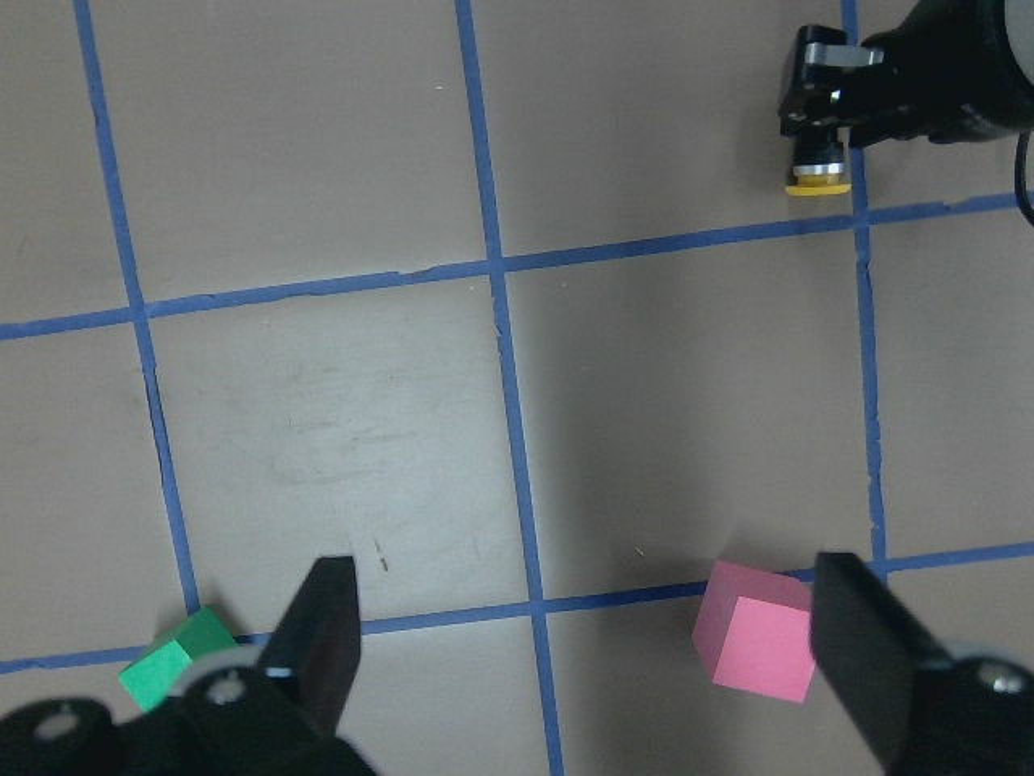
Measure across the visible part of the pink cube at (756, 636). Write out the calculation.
Real span ≈ 7.6 cm
Edge pixels: (744, 688), (772, 574)
Span in the image = √((772 - 744)² + (688 - 574)²) = 117 px
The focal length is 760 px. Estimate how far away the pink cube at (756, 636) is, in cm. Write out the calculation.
Depth = focal length × real span / span in the image = 760 × 7.6 / 117 = 49.4 cm
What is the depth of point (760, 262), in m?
0.493
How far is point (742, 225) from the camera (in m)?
0.489
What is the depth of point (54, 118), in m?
0.479
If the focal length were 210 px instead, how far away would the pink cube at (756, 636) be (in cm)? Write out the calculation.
Depth = focal length × real span / span in the image = 210 × 7.6 / 117 = 13.6 cm
